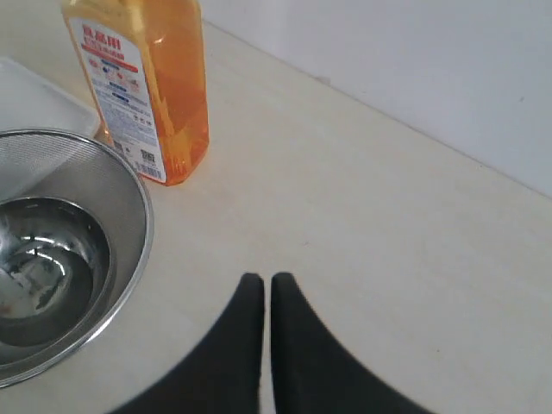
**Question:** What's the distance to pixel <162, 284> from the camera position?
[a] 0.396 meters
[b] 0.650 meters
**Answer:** [a] 0.396 meters

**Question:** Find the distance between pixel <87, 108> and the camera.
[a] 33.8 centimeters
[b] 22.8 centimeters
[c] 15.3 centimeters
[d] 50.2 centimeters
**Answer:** [d] 50.2 centimeters

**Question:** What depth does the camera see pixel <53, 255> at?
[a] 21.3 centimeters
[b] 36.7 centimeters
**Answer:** [b] 36.7 centimeters

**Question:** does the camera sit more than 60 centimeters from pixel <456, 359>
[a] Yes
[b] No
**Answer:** [b] No

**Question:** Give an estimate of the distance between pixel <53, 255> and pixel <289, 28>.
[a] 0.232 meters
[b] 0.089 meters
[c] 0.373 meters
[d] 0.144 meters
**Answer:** [c] 0.373 meters

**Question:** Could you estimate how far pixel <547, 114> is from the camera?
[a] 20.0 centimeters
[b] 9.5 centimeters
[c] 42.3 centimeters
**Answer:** [c] 42.3 centimeters

